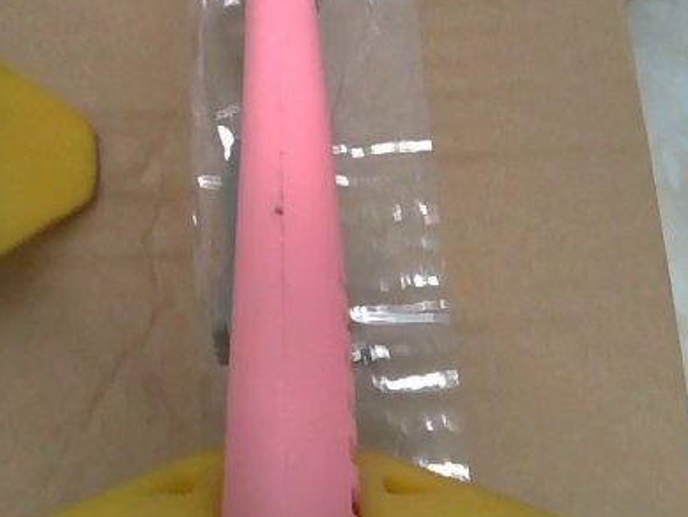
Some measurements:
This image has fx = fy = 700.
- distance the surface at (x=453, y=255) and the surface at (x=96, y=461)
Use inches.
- They're about 2.9 in apart.
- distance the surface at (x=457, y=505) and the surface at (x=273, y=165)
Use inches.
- They're about 1.8 in apart.
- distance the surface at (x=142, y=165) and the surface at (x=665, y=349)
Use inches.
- They're about 4.1 in apart.
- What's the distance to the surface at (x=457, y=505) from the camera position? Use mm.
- Approximately 78 mm.
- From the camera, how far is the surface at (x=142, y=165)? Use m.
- Maybe 0.124 m.
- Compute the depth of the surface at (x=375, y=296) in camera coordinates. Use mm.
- Maybe 134 mm.
